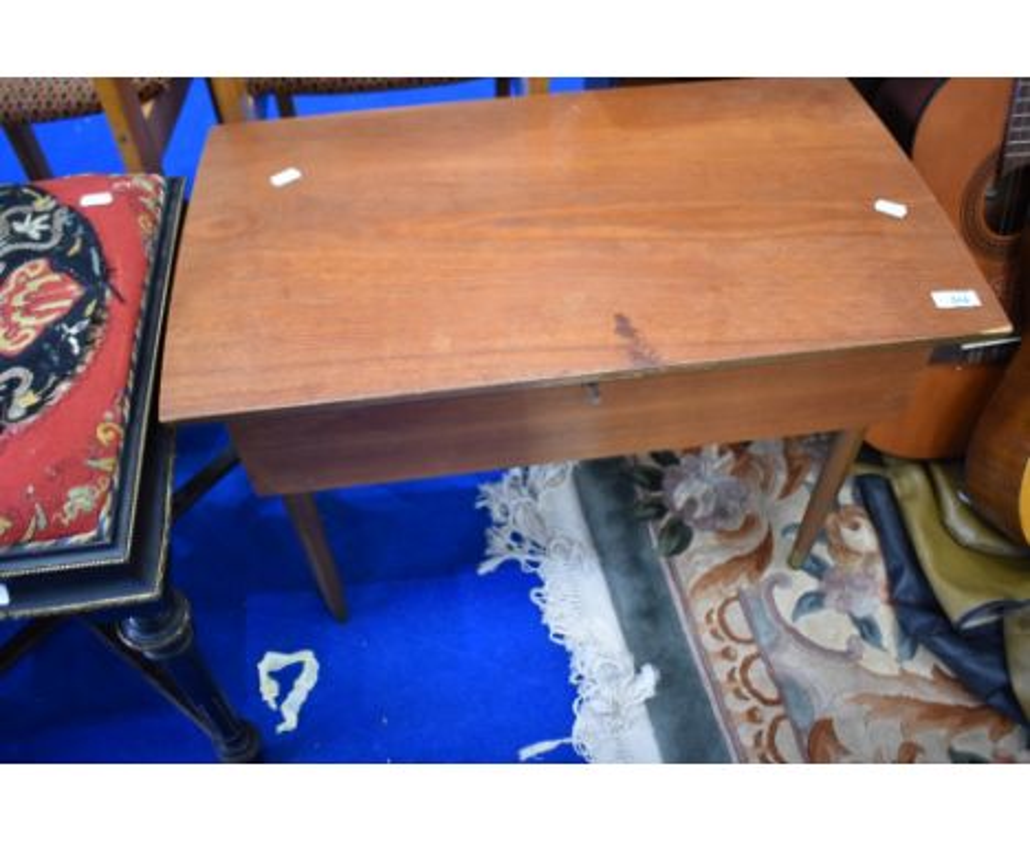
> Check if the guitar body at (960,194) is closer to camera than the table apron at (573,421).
no
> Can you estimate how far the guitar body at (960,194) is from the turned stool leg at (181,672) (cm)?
81 cm
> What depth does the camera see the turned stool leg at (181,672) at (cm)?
92 cm
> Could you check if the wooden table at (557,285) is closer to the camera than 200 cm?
yes
